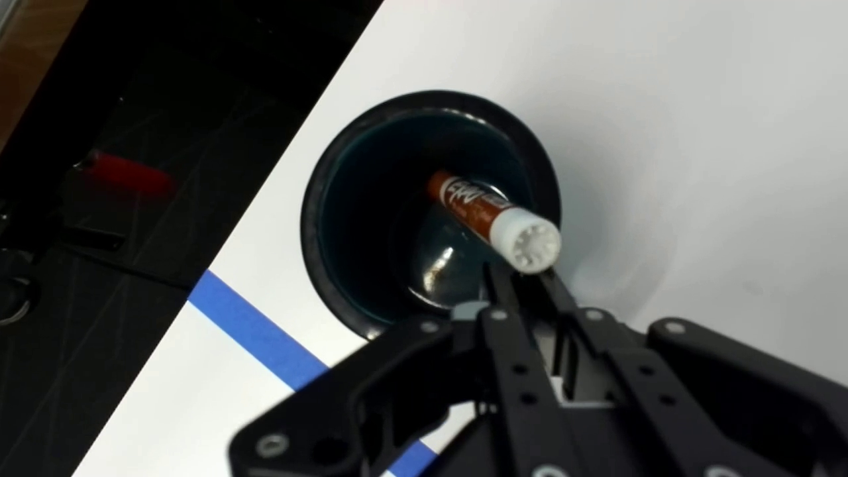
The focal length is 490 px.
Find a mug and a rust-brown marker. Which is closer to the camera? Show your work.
Mug: at (360, 218), depth ≈ 23.1 cm
Rust-brown marker: at (485, 215), depth ≈ 17.1 cm
Compare the depths: 17.1 < 23.1
Answer: rust-brown marker
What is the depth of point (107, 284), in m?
1.357
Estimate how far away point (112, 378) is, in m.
1.313
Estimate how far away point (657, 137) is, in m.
0.261
